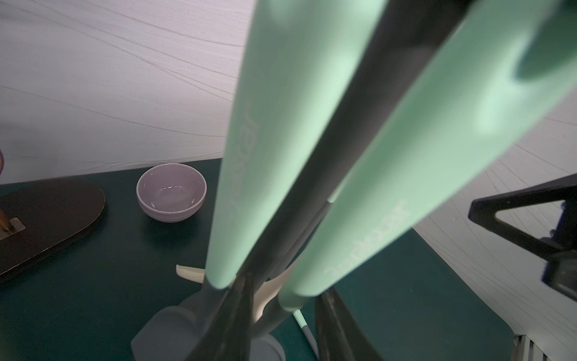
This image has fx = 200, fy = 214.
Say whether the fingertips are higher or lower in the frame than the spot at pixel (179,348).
Higher
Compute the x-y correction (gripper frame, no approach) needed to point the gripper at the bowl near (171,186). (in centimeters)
Left 22.8 cm / down 11.5 cm
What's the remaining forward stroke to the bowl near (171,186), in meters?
0.290 m
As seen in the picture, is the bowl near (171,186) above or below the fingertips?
Above
